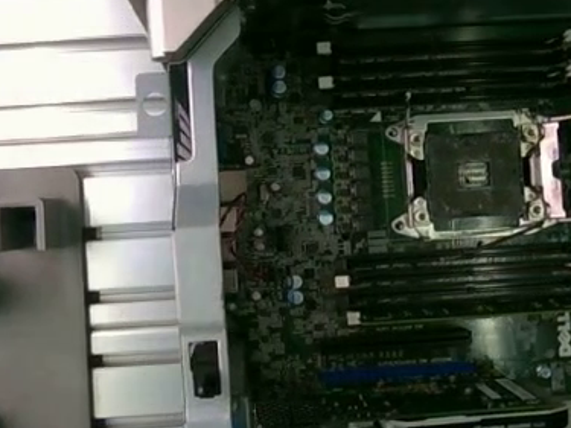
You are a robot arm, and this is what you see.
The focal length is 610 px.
[request] Tell me the distance from the viewpoint to pixel (384, 427). Report lengths in mm.
[reply] approx. 302 mm
[request] What's the depth to pixel (360, 92), in mm?
[reply] approx. 363 mm
[request] So how far is pixel (360, 92) from the motherboard socket at (468, 174), in mm?
[reply] approx. 81 mm
[request] what depth is the motherboard socket at (468, 174) at
Report lengths in mm.
[reply] approx. 367 mm
[request] Distance of pixel (366, 124) from the lens, in mm?
[reply] approx. 365 mm
[request] Give me the range from the camera to pixel (58, 215). Report lengths in mm.
[reply] approx. 358 mm
